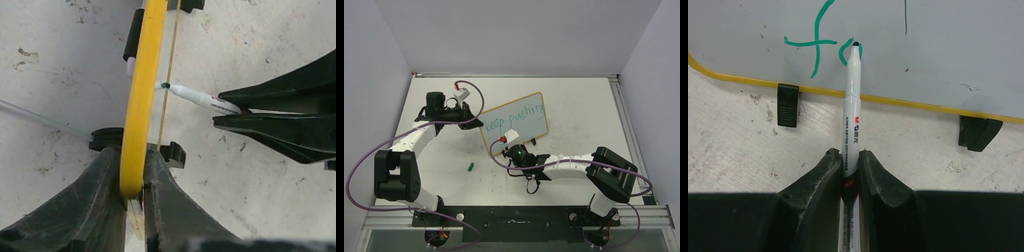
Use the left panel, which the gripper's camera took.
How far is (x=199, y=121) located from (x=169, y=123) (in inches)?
1.24

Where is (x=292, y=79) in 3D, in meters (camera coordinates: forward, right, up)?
(0.286, 0.084, 0.032)

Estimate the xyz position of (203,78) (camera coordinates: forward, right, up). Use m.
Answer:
(0.383, 0.032, 0.043)

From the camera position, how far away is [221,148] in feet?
1.238

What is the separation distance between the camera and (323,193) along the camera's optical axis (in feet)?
1.449

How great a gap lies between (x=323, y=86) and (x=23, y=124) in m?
0.199

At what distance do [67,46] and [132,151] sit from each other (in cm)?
22.6

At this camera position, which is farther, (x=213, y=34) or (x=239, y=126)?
(x=213, y=34)

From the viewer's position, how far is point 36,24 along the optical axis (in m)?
0.305

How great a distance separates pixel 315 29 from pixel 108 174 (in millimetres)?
442

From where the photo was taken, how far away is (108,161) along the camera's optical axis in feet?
0.407

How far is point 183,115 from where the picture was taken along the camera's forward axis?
361 millimetres

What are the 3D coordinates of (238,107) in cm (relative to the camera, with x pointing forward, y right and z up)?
(32.7, 5.4, 1.5)

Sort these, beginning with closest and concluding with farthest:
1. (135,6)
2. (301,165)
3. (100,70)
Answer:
(100,70) → (135,6) → (301,165)

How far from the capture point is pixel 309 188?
43.1 centimetres

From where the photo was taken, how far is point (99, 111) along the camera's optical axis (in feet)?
1.047

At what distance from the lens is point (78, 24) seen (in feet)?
1.062

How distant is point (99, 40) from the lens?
0.331 metres

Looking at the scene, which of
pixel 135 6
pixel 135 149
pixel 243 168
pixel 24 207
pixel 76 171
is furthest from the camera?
pixel 243 168

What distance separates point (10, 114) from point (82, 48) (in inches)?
3.08

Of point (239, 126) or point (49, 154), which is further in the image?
point (239, 126)

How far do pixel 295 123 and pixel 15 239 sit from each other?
0.236m
